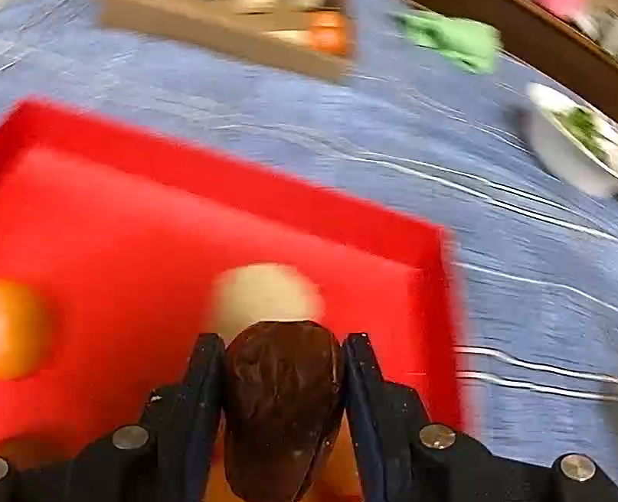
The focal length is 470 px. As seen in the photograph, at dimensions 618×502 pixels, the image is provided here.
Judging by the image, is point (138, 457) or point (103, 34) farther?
point (103, 34)

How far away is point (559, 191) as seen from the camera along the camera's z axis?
38.9 centimetres

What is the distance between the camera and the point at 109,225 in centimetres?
20.9

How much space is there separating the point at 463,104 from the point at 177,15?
0.301m

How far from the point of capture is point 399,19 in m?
0.559

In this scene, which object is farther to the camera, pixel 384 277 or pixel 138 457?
pixel 384 277

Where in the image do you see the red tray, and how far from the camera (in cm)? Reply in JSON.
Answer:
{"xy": [132, 184], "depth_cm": 22.8}

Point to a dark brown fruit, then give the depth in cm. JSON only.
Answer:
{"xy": [282, 409], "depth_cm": 9.3}

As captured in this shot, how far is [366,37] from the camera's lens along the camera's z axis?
1.587ft

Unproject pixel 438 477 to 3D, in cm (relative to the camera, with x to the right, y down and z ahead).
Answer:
(2.2, 3.8, 7.1)

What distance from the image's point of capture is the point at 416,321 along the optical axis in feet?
0.778

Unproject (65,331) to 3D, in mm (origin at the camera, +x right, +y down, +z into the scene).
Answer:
(-97, 34, 169)

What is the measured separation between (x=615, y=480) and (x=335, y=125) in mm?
307

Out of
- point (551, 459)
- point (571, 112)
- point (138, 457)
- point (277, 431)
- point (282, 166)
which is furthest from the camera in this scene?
point (571, 112)

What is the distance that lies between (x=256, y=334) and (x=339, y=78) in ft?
0.928

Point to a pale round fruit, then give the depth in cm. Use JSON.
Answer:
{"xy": [266, 295], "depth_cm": 17.8}

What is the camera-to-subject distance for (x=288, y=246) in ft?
0.787

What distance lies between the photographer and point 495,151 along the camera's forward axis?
0.389m

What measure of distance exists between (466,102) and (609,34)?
545 millimetres

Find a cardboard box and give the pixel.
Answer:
[226,13]

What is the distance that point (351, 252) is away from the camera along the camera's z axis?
0.253m
